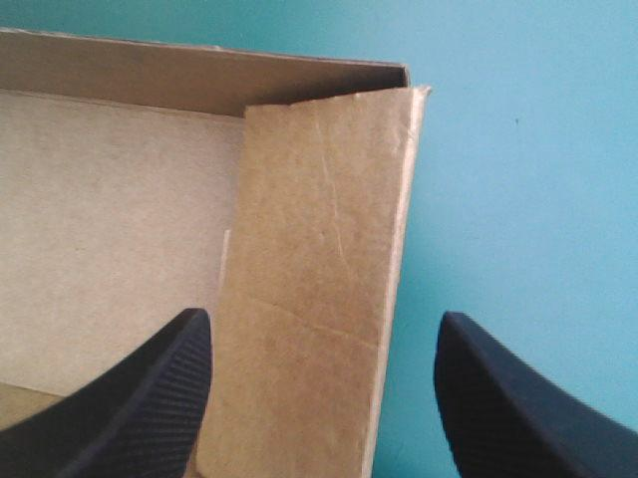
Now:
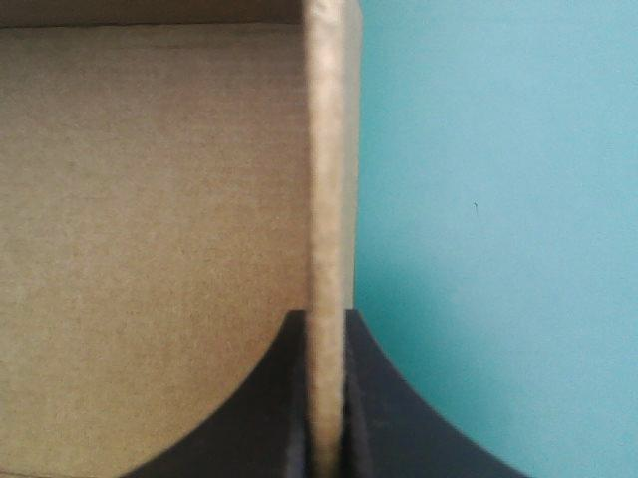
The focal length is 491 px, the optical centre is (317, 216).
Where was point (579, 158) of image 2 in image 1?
out of view
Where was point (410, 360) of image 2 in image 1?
[401, 325]
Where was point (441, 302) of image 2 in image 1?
[448, 251]
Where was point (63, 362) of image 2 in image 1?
out of view
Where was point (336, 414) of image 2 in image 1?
moved
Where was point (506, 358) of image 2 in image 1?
[527, 329]
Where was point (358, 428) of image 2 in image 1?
on the gripper
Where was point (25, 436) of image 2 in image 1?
out of view
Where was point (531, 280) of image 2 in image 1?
[571, 229]
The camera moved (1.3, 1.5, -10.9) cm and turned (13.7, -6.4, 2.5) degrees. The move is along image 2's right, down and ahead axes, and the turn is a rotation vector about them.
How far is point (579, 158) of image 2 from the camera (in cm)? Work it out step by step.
Same point in image 1: out of view, so can't triangulate
Depth ≈ 35.7 cm
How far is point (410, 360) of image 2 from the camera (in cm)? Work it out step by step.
Same point in image 1: (401, 325)
Lens distortion: small
Corrected for the turn = (401, 325) rotated by (-13.7, 6.4, -2.5) degrees = (477, 457)
Parallax in y = 457 − 360 = 97 px
Pixels from centre = 457 − 216 = 241 px
Depth = (focal length × move down − pixels from centre × move ahead) ÷ parallax = (491 × 1.5 − 241 × (-10.9)) ÷ 97 = (736.5 − (-2626.9)) ÷ 97 = 3363.4 ÷ 97 = 34.7 cm
